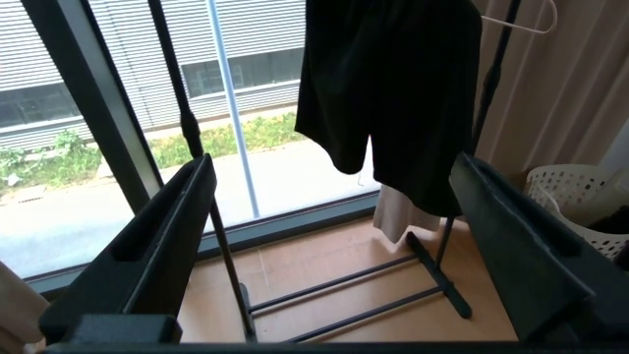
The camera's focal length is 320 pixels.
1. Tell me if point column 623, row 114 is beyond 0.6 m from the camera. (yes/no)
yes
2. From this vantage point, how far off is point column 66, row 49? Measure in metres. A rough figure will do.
0.89 m
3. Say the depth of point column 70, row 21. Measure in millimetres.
861 mm
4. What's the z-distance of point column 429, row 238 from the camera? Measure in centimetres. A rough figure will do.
144 cm
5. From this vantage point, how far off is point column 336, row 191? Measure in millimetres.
1597 mm
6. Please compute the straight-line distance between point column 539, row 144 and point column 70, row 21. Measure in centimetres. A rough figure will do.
157 cm
